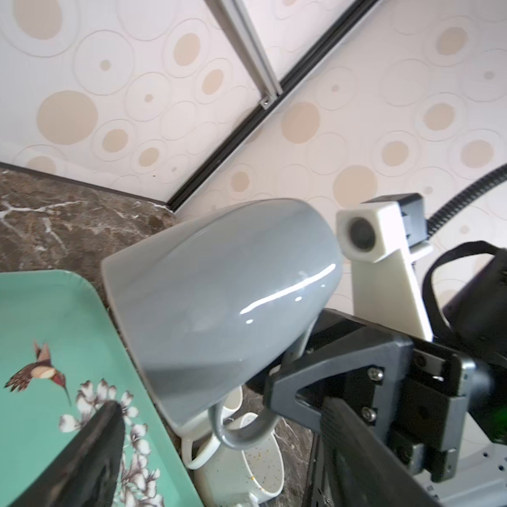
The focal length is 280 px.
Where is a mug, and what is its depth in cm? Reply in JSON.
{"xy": [240, 478], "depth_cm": 33.7}
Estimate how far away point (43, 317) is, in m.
0.349
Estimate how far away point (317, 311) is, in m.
0.131
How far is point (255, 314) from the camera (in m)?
0.110
